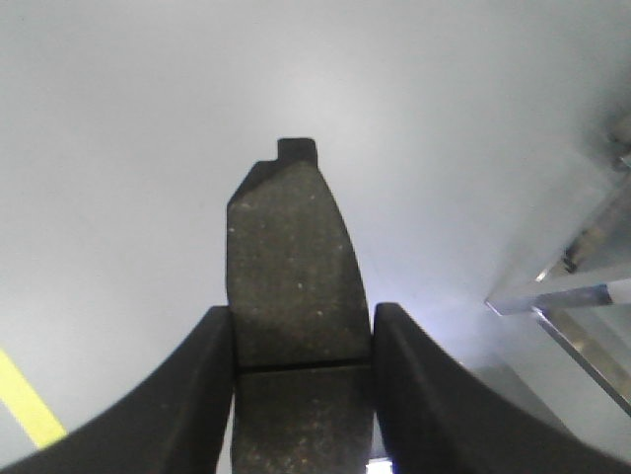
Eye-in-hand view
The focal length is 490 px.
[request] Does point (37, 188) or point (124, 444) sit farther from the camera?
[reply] Point (37, 188).
